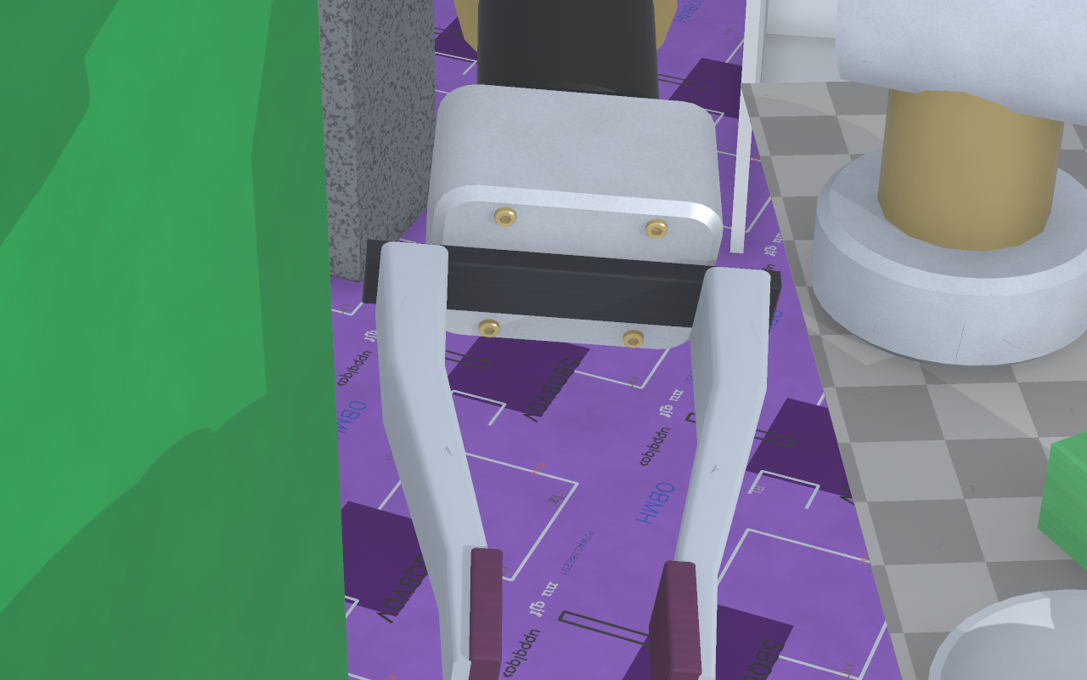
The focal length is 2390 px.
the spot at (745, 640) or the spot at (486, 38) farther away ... spot at (745, 640)
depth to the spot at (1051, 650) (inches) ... 25.6
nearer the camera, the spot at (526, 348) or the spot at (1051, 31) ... spot at (1051, 31)
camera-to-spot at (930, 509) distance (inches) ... 28.4
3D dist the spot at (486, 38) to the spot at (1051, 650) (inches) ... 9.0
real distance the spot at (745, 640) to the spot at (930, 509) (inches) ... 52.2
